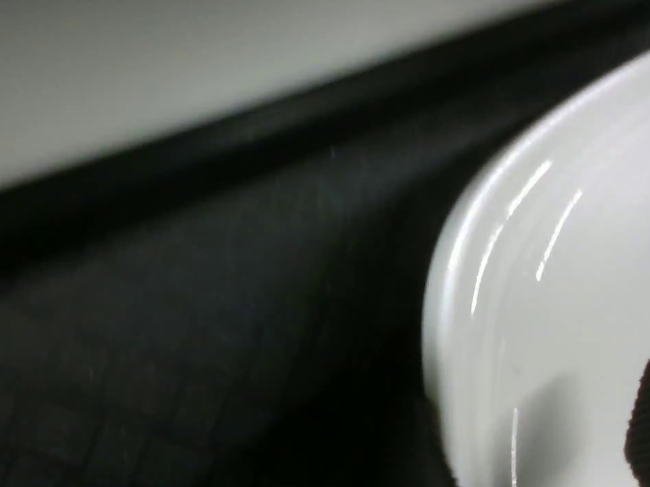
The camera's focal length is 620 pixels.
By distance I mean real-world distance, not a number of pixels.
(1) The spot at pixel (644,294) from the spot at pixel (486,359), distance?
Solution: About 5 cm
(2) Give me the direct distance from the spot at pixel (187,407) to the spot at pixel (606,139).
Solution: About 11 cm
(3) How far off is the spot at pixel (486,359) from whoever took this picture?
Solution: About 13 cm
(4) Let me check the distance from the spot at pixel (438,334) to the spot at pixel (140,198).
Solution: About 6 cm
(5) What's the z-distance of the spot at pixel (164,47) from the camera?
Solution: About 11 cm
(6) Out of the spot at pixel (187,407) and the spot at pixel (644,294), which one is the farther away?
Solution: The spot at pixel (644,294)
